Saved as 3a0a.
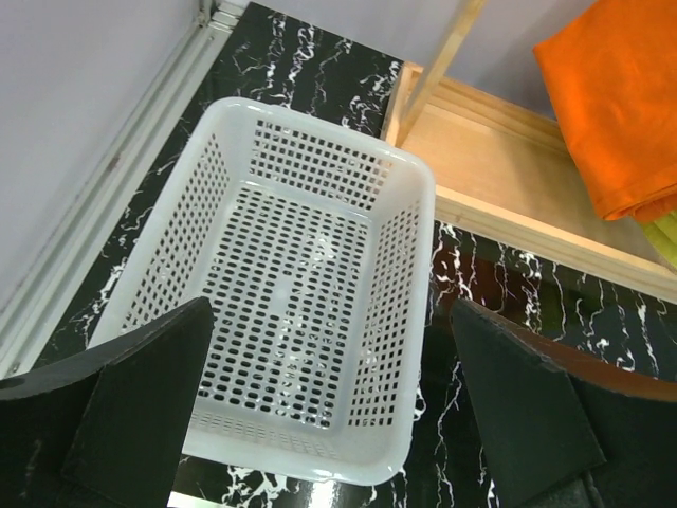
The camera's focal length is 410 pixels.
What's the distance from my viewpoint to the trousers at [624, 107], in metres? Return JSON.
{"value_m": 0.493}
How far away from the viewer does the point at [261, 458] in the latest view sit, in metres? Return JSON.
{"value_m": 0.308}
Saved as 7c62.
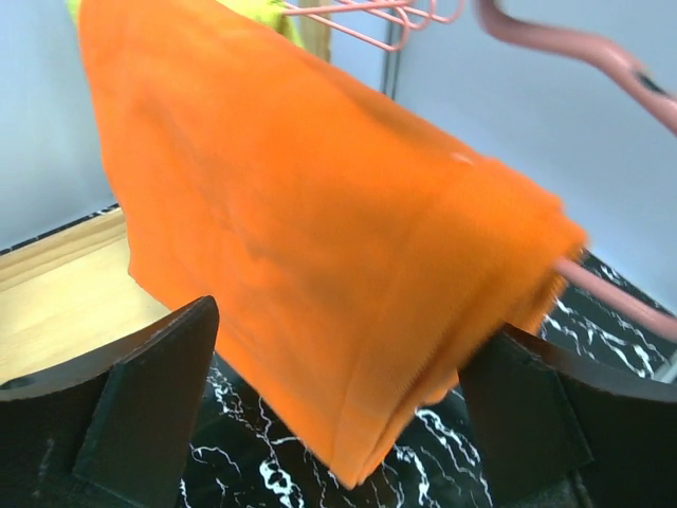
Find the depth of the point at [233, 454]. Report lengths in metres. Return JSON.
{"value_m": 0.463}
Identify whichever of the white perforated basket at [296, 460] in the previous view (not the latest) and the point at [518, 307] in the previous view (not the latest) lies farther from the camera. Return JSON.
{"value": "point at [518, 307] in the previous view (not the latest)"}
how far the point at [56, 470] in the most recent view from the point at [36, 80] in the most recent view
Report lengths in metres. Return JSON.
{"value_m": 0.626}
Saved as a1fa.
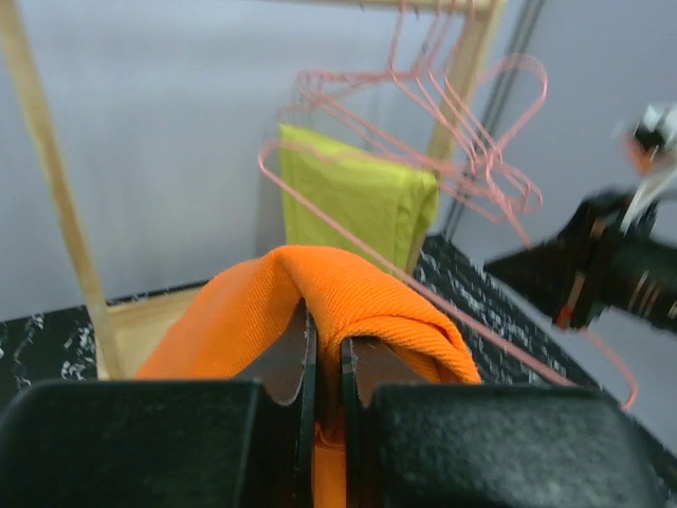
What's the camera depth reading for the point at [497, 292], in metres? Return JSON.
{"value_m": 0.958}
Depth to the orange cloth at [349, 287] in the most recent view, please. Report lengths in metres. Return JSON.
{"value_m": 0.110}
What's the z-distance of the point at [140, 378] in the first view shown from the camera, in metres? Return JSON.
{"value_m": 0.093}
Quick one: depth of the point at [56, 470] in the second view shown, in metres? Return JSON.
{"value_m": 0.063}
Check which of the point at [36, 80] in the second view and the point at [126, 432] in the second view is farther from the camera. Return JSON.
{"value": "point at [36, 80] in the second view"}
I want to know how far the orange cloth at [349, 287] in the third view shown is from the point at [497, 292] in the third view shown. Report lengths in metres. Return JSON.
{"value_m": 0.926}
